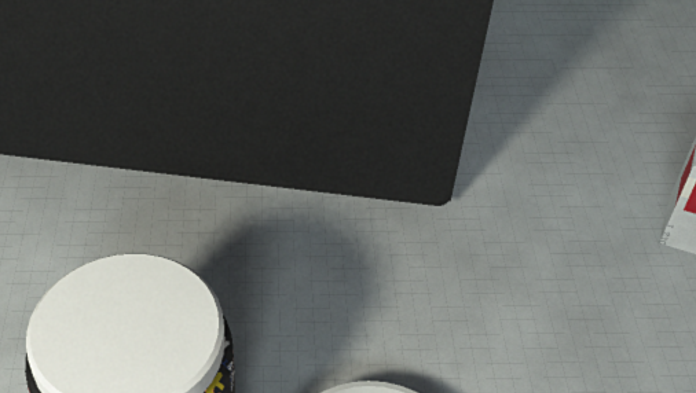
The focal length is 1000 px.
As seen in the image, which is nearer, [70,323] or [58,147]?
[70,323]

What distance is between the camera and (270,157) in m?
0.605

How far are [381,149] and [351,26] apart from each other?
9.6 cm

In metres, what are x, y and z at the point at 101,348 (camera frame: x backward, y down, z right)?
(-0.401, 0.062, -0.101)

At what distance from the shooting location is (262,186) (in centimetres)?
63.1

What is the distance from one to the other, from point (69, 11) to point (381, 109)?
179 millimetres

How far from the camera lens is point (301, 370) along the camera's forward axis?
1.768ft

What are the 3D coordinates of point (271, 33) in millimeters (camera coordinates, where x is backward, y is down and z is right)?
(-524, -86, -40)

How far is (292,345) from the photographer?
1.803 feet

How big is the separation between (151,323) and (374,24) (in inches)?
7.77

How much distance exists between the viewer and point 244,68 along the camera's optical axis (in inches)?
21.51

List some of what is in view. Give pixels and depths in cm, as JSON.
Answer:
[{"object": "jar", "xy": [135, 390], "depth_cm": 38.9}, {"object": "laptop", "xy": [204, 43], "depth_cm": 53.5}]

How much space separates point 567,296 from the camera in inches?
23.05

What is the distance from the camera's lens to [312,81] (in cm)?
54.9

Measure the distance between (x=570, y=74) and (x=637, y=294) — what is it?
0.197 metres

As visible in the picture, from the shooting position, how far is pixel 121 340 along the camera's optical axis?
1.328 ft
